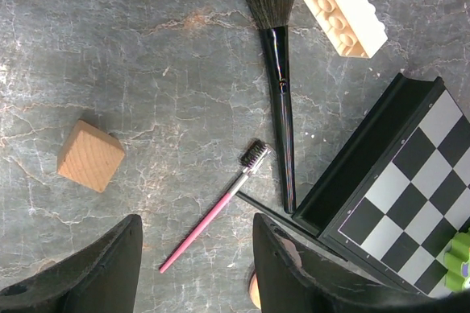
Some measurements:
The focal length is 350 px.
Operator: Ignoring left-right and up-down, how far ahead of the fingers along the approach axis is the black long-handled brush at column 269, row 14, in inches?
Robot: 5.8 in ahead.
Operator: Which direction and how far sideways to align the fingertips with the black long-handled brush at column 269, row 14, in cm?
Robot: Estimate: 4.9 cm to the right.
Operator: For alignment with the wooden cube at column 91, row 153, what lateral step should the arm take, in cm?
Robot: 6.1 cm to the left, approximately.
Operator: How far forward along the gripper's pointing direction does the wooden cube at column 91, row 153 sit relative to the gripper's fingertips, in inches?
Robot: 2.3 in ahead.
